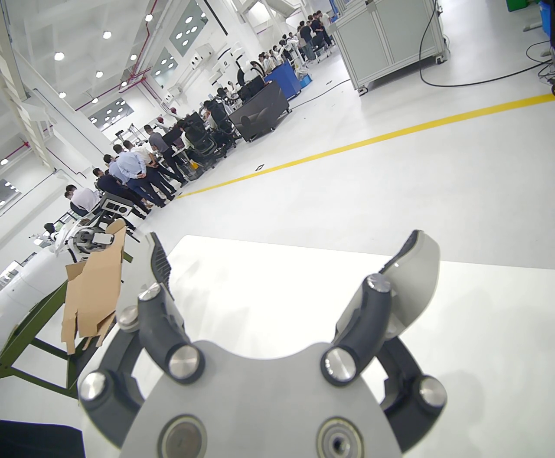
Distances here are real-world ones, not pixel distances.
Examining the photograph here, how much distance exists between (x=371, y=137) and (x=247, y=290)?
1.83 meters

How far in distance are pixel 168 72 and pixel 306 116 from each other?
5436 millimetres

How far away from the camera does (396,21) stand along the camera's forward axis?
1720 mm

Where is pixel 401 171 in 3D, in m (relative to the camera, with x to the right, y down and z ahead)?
(0.818, -0.282, 1.286)

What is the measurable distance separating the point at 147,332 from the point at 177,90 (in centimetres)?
745.0

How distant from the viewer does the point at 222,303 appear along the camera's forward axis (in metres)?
0.45

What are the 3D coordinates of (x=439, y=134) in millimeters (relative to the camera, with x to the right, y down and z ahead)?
(1111, -548, 1315)

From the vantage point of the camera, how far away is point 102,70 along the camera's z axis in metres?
5.17

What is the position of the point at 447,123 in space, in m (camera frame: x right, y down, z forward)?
(1.198, -0.634, 1.337)

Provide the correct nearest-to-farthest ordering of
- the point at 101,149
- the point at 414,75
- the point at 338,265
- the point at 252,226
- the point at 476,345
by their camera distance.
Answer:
1. the point at 476,345
2. the point at 338,265
3. the point at 252,226
4. the point at 414,75
5. the point at 101,149

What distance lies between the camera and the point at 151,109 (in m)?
6.36

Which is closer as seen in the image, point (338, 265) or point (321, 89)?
point (338, 265)

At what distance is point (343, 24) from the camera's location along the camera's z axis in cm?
188.8

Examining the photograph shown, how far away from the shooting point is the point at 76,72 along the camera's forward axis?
15.157ft

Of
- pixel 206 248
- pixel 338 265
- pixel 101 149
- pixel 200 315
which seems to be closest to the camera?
pixel 338 265

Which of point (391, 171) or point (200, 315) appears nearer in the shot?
point (200, 315)

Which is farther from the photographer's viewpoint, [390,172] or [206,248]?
[390,172]

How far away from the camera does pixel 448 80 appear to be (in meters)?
1.69

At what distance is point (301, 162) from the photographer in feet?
7.22

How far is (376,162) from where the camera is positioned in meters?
1.50

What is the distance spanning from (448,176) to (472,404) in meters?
1.24

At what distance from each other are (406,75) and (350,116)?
804 millimetres

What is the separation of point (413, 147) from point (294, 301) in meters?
1.51
